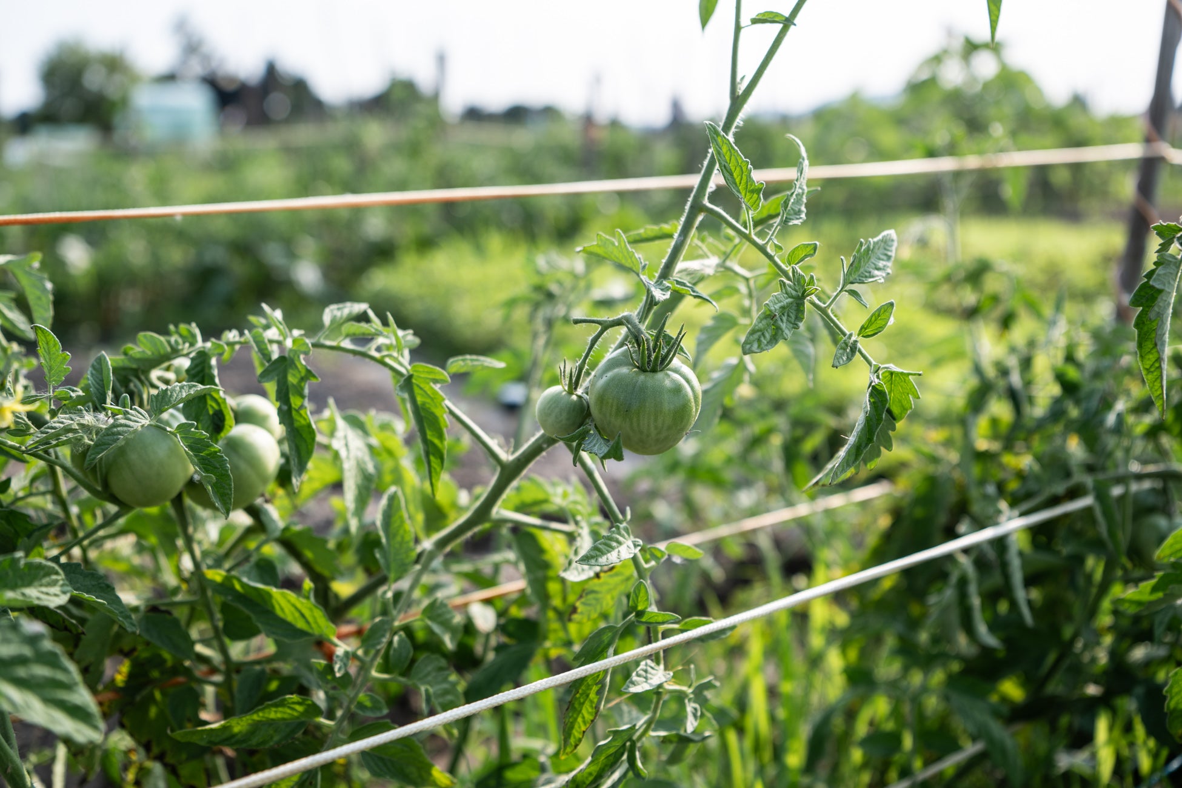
Measured point to point, the serrated green leaf near 257,725 and the cluster of green tomatoes near 173,470 are 169 millimetres apart.
The direct distance between pixel 618,414 and the green tomato near 644,403 works out to 15 millimetres.
The distance of pixel 658,368 from pixel 1059,422 is about 549 millimetres.
In this image, the depth of the cluster of green tomatoes near 173,470 is roughly 682 millimetres.
The depth of pixel 1021,650 is 1033 millimetres.
The scene depth at the serrated green leaf near 257,725 is 720 millimetres.
Out of pixel 1059,422 and pixel 658,368, the one further from the camera is pixel 1059,422.
